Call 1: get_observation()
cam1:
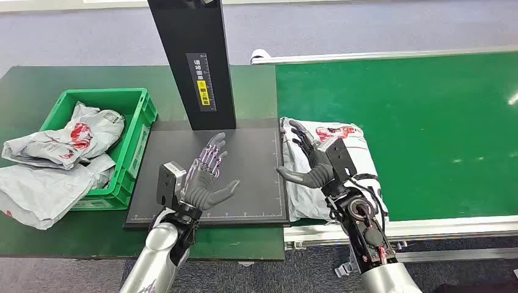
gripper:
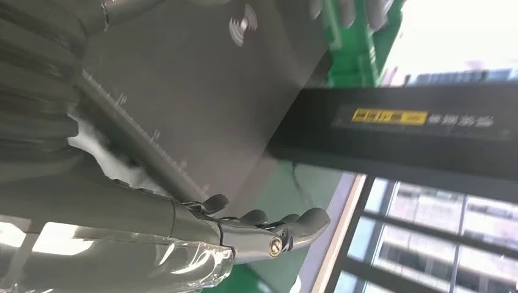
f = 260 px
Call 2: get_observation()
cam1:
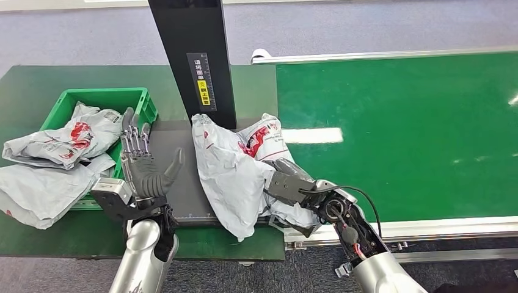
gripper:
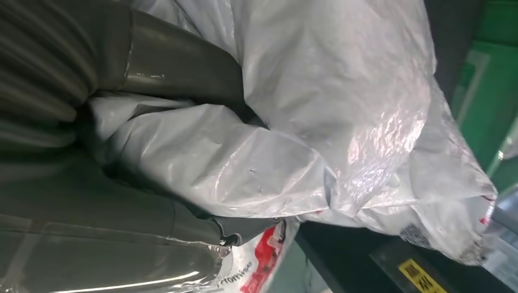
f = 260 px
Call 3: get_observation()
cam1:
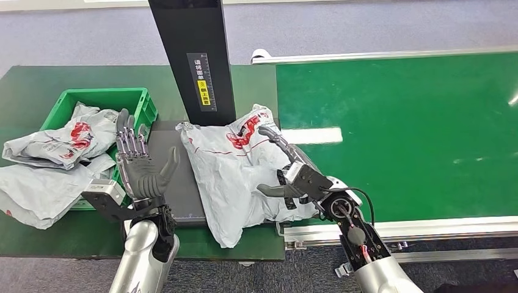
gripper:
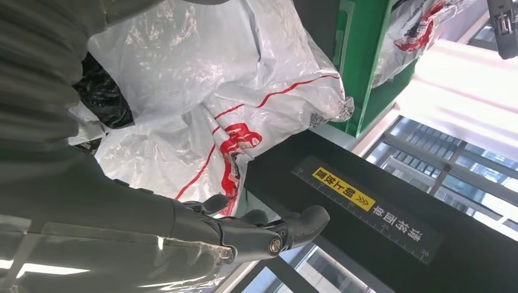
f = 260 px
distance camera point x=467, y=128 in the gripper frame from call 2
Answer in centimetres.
41.2 centimetres

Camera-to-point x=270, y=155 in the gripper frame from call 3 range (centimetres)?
43.6 centimetres

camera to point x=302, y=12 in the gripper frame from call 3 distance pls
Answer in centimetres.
40.8 centimetres

